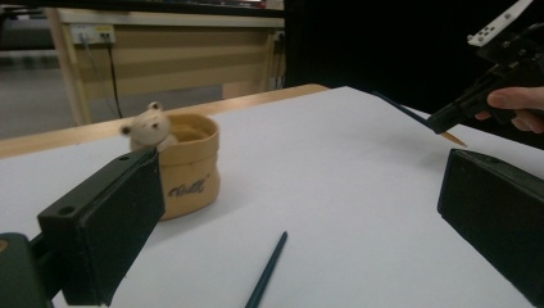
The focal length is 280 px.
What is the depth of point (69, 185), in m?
0.28
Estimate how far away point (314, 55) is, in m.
1.55
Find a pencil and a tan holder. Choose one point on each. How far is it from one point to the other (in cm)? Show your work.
Pencil: at (259, 289), depth: about 19.9 cm
Tan holder: at (187, 159), depth: about 23.4 cm
Difference in the image plane: about 11.1 cm
Depth difference = 23.4 - 19.9 = 3.5 cm
Straight-line distance = sqrt(difference in the image plane^2 + depth difference^2) = sqrt(11.1^2 + 3.5^2) = 11.6 cm
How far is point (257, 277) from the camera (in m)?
0.21
